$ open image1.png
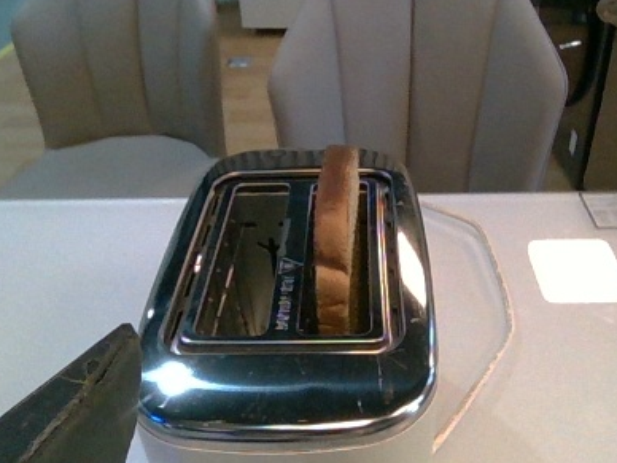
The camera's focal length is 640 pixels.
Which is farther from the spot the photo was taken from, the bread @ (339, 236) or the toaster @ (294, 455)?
The bread.
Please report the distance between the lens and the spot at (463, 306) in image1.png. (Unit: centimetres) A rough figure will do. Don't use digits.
Sixty centimetres.
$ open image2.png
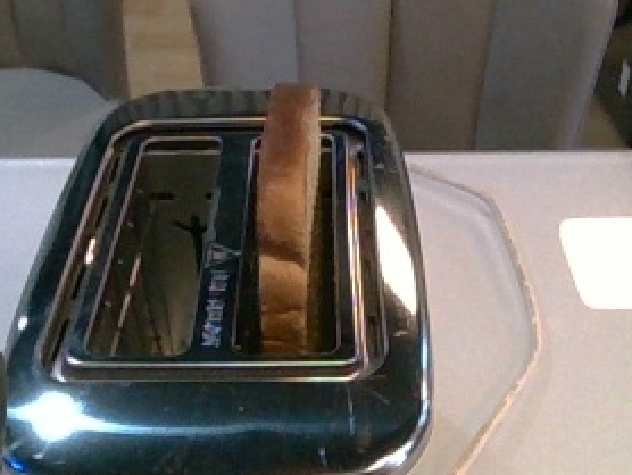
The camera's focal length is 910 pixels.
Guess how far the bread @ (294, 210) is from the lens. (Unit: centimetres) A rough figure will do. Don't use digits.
Thirty-three centimetres.
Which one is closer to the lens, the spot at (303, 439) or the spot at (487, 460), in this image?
The spot at (303, 439).
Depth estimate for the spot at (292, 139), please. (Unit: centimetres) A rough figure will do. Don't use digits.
Thirty-five centimetres.
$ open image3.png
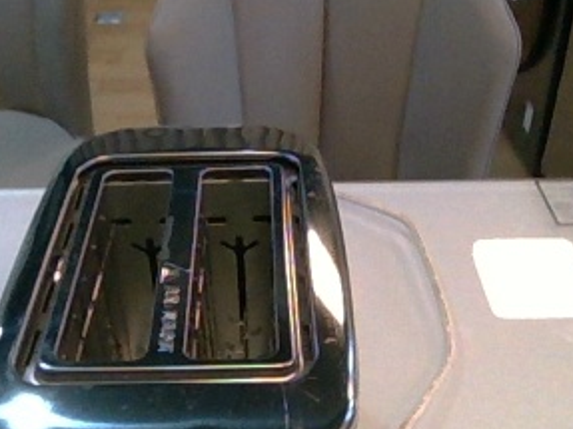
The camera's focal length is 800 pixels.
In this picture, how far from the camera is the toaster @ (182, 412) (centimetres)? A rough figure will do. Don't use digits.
Twenty-nine centimetres.
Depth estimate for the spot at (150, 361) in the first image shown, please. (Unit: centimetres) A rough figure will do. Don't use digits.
Thirty-one centimetres.
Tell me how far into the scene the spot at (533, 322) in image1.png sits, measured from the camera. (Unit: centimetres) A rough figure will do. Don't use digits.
Fifty-eight centimetres.
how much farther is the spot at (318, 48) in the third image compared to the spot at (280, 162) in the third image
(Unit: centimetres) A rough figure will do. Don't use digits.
Seventy centimetres.
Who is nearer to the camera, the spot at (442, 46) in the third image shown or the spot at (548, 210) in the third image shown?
The spot at (548, 210) in the third image shown.
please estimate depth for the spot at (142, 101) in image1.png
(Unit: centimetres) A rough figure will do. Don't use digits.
One hundred fifty-one centimetres.
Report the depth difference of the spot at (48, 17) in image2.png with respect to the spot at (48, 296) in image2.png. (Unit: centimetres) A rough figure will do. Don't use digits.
One hundred eight centimetres.
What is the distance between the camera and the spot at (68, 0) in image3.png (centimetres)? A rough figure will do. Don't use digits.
One hundred thirty-three centimetres.
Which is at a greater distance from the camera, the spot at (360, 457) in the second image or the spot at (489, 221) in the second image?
The spot at (489, 221) in the second image.
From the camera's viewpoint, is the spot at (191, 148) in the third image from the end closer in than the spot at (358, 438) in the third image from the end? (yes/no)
No.
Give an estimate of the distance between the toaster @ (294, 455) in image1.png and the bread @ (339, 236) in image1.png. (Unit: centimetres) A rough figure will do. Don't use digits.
Eleven centimetres.
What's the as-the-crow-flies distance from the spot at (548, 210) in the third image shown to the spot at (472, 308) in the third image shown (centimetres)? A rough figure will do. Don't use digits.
Sixteen centimetres.
